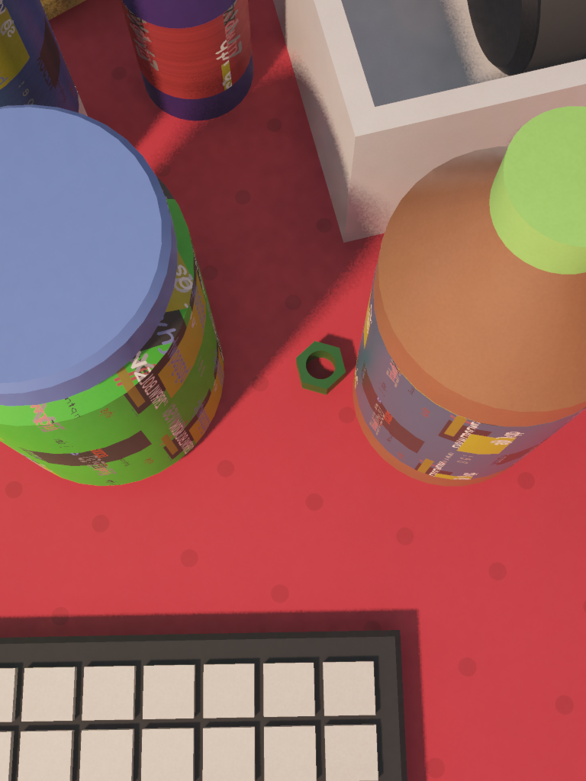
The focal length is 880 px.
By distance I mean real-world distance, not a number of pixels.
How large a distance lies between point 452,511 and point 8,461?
0.159 meters

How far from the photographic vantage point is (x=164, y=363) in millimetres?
227

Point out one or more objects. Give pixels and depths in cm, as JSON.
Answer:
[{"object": "nut", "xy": [324, 353], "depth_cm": 32.0}]

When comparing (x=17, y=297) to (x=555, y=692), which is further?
(x=555, y=692)

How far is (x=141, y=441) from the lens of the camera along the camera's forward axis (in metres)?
0.263

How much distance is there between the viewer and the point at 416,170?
0.296 metres

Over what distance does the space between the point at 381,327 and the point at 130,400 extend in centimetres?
6.7

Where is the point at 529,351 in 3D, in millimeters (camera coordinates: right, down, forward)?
(52, -9, 195)

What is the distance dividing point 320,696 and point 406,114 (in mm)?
183

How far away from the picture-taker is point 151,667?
0.923ft

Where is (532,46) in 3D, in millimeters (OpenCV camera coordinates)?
(84, -121, 311)

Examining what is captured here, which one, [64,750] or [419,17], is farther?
[419,17]

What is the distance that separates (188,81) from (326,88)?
0.061 metres

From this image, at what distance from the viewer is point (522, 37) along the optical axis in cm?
31.1

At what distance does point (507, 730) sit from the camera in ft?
0.956

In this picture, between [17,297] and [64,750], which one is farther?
[64,750]

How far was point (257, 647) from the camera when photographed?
0.285m

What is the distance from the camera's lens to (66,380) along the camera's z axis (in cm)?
20.2
